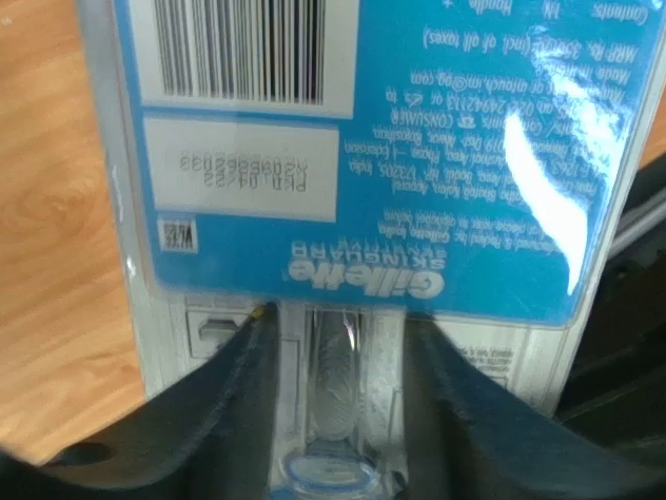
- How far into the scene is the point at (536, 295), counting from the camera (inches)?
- Close to 5 inches.
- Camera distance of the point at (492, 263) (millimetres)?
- Around 125 millimetres.
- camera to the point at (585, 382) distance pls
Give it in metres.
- Looks like 0.16 metres.
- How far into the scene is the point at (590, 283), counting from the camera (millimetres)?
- It's about 128 millimetres away.
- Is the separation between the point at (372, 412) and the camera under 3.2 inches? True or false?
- False
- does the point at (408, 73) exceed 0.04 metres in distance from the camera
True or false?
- True
